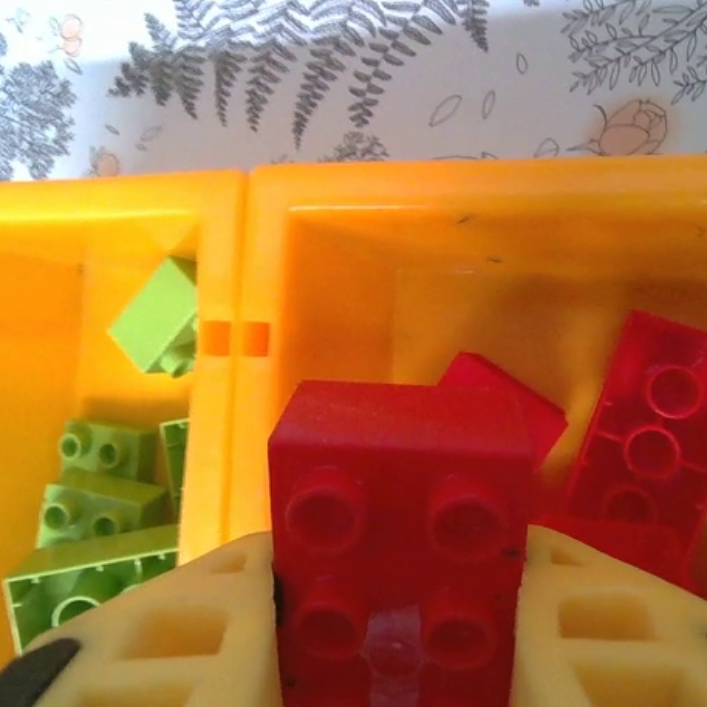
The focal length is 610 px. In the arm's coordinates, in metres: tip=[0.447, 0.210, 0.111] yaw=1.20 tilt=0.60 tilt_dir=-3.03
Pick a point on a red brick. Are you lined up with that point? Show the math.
Red brick: at (403, 506)
Going straight down, the gripper lands at: (391, 565)
Gap right in the image ≈ 0.008 m
Gap up in the image ≈ 0.014 m
Image right, in the arm's axes = (cos(yaw), sin(yaw)) = (cos(1.20), sin(1.20)) = (0.362, 0.932)
Image up, in the arm's axes = (-sin(yaw), cos(yaw)) = (-0.932, 0.362)
Move = gap right · image right + gap up · image up = 0.008 · (0.362, 0.932) + 0.014 · (-0.932, 0.362) = (-0.010, 0.013) m
Target = tip + move = (0.447, 0.210) + (-0.010, 0.013) = (0.437, 0.223) m
Length of the move = √((-0.010)² + 0.013²) = 0.016 m
Lined up (within 0.02 m)? 0.016 < 0.02, so yes
